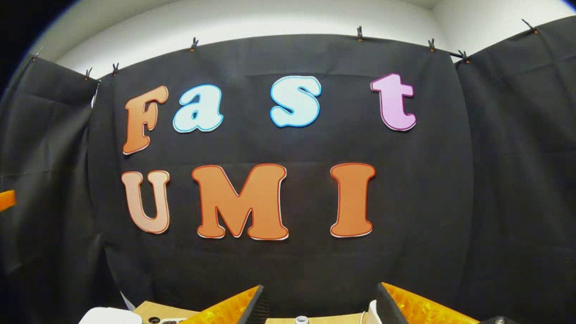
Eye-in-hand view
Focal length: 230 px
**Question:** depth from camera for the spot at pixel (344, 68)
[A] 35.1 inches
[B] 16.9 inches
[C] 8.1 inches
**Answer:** A

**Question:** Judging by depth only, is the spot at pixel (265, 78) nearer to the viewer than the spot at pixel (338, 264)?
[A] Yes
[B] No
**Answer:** B

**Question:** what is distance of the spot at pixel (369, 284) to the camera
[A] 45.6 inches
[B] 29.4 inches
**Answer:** B

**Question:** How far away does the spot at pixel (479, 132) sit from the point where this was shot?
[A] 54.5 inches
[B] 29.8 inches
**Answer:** B

